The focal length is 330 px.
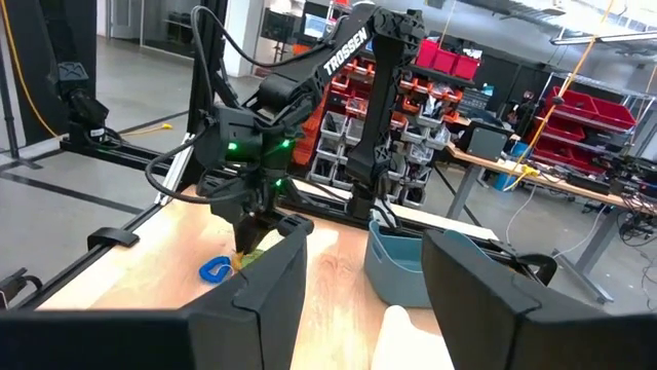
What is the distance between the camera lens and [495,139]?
2167 mm

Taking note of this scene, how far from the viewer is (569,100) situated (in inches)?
143.52

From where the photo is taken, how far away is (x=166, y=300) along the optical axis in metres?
0.410

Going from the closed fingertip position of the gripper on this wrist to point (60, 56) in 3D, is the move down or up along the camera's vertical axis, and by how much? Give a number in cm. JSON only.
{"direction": "up", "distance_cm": 25.9}

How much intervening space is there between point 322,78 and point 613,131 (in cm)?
434.5

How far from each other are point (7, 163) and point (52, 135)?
0.451 m

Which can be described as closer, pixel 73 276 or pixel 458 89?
pixel 73 276

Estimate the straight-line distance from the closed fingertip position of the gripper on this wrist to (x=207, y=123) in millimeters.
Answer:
346

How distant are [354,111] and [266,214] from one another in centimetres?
187.0

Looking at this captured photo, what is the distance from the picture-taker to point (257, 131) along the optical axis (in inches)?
16.87

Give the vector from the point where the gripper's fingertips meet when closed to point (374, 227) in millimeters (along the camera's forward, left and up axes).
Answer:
(472, -67, -52)

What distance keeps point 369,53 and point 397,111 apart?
41.2 cm

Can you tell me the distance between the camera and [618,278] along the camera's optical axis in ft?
9.037

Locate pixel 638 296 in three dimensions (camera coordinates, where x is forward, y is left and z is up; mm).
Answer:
(2538, -2386, -843)

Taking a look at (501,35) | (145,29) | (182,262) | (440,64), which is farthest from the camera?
(145,29)

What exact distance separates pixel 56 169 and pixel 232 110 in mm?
2515

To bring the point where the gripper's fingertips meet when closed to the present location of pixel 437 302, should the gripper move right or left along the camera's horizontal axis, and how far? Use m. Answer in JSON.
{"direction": "right", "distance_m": 0.019}

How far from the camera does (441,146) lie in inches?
85.74

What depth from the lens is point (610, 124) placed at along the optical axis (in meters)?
3.490

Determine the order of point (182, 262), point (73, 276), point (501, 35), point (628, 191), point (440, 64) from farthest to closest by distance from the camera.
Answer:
1. point (501, 35)
2. point (628, 191)
3. point (440, 64)
4. point (182, 262)
5. point (73, 276)

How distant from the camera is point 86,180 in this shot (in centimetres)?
220.0

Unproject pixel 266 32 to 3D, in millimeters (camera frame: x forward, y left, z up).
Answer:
(4829, 930, 2270)

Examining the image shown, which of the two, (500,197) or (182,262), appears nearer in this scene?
(182,262)

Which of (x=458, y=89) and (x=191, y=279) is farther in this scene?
(x=458, y=89)

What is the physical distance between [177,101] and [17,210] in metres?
2.552

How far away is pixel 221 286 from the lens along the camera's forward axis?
0.223ft

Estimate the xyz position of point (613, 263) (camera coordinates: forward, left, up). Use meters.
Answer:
(2.987, -2.589, -0.695)
